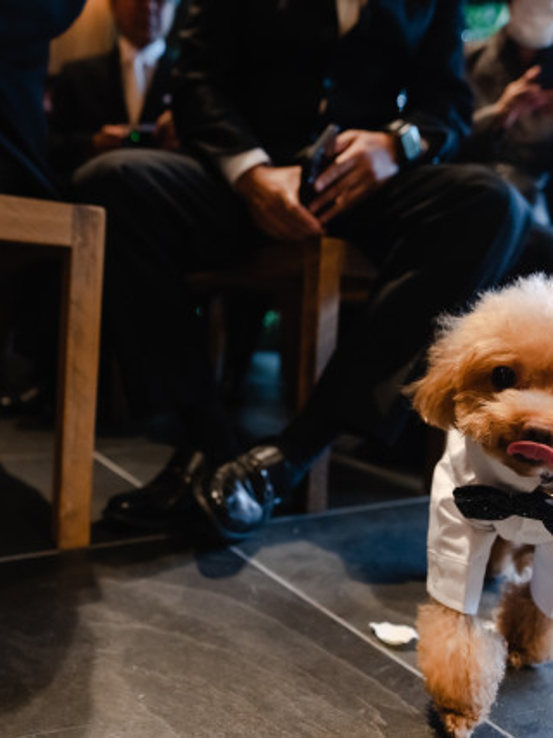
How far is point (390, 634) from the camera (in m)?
0.751
